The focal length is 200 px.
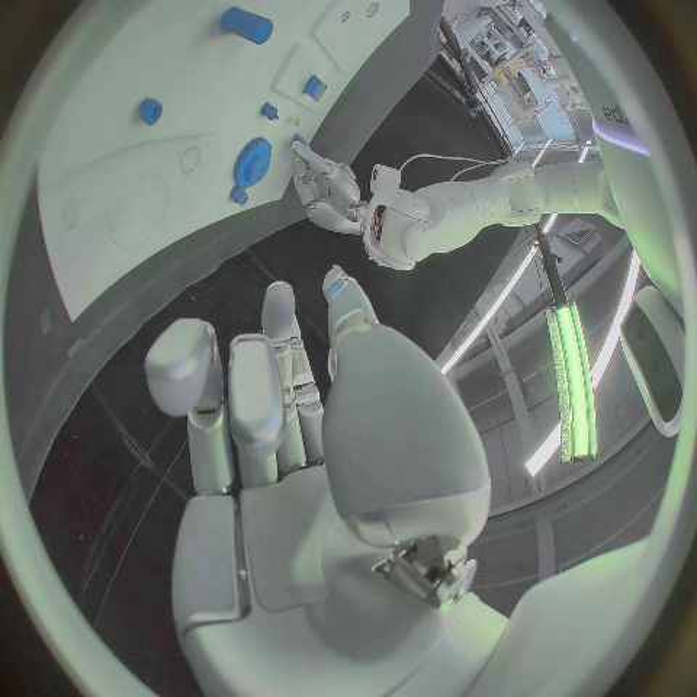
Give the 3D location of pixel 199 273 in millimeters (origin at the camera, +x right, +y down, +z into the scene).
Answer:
(-252, -106, 285)

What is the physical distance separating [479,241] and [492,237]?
13.8 cm

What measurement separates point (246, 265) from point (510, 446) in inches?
128.39

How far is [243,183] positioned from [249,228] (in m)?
0.164

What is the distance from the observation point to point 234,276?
2.913 ft

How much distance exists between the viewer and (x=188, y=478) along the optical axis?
52.6cm

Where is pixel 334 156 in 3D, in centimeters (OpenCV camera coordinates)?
(-1.9, -42.5, 44.2)

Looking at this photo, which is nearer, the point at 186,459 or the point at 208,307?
the point at 186,459

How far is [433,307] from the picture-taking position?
1233mm

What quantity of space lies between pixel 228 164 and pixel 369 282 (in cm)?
102.5

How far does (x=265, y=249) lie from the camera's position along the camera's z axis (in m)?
1.005

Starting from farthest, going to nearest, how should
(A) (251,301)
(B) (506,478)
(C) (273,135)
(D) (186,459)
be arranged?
1. (B) (506,478)
2. (A) (251,301)
3. (D) (186,459)
4. (C) (273,135)

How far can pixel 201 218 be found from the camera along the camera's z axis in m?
0.198

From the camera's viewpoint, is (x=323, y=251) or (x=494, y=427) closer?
(x=323, y=251)

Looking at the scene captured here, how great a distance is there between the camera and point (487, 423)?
7.310 feet

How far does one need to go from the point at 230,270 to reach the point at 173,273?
30.10 inches

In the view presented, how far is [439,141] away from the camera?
0.709 metres

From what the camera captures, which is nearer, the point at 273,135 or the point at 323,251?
the point at 273,135

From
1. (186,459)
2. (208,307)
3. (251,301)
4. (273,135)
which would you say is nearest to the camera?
(273,135)

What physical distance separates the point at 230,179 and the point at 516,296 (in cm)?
384.6

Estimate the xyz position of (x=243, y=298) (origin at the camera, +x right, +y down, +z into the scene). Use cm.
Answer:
(-50.0, -20.4, 91.3)

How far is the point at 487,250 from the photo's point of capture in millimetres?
1093

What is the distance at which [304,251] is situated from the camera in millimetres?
1042
